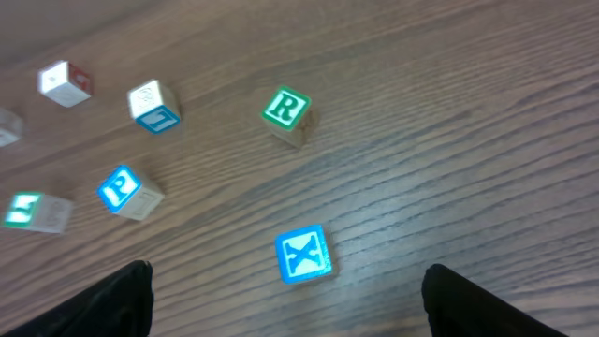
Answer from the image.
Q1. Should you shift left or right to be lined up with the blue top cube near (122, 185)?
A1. left

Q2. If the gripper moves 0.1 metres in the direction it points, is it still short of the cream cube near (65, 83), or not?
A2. yes

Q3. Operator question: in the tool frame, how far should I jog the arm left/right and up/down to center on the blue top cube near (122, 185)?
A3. left 5.3 inches, then down 1.5 inches

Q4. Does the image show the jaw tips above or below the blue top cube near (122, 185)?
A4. below

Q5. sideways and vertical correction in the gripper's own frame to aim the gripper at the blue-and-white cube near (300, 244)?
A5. right 0.1 inches, then down 1.9 inches

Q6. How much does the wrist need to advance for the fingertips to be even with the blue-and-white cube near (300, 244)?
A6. about 3.0 inches

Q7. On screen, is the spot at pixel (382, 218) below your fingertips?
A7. no

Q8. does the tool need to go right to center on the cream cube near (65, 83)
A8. no

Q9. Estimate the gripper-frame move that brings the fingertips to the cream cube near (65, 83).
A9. left 9.0 inches, then up 0.9 inches, then forward 9.1 inches

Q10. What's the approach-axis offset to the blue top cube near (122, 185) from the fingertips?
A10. about 5.2 inches

